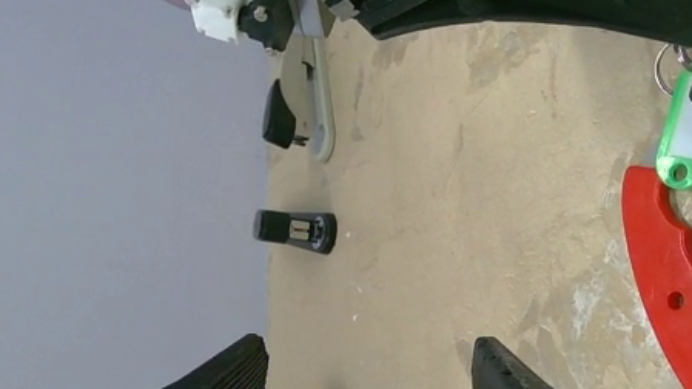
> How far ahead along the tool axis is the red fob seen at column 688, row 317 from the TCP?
Roughly 1.8 in ahead of the tips.
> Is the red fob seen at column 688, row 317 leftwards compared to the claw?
no
